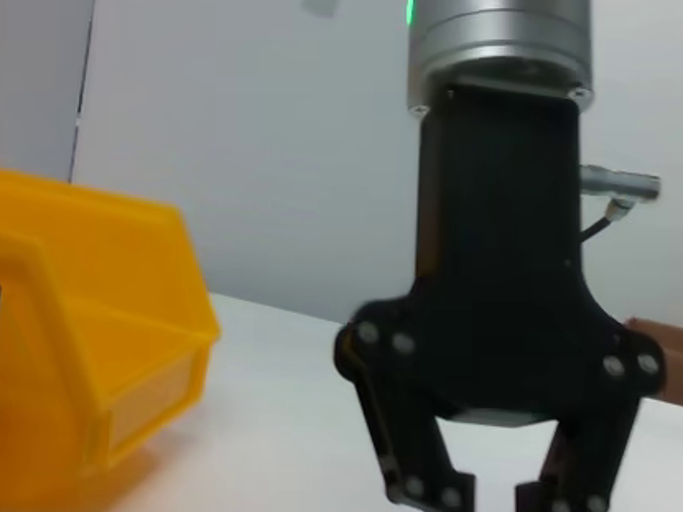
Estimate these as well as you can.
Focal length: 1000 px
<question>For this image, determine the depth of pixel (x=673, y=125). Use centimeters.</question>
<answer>Close to 267.1 centimeters.</answer>
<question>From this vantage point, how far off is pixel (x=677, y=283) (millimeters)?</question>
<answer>It's 2749 millimeters away.</answer>
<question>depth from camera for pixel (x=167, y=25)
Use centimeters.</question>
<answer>Roughly 88.6 centimeters from the viewpoint.</answer>
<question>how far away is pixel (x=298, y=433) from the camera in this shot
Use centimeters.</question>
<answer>Maybe 57.5 centimeters.</answer>
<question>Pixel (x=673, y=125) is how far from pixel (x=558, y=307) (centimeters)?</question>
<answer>I'd say 256.6 centimeters.</answer>
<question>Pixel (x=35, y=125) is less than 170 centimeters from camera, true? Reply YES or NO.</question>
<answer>YES</answer>
